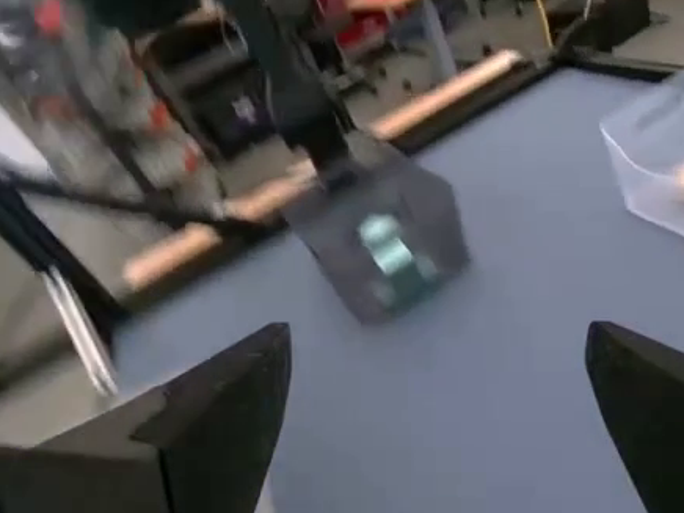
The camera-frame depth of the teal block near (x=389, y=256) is 432 millimetres.
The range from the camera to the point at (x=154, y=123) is 2563 millimetres.
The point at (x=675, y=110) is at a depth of 409 millimetres.
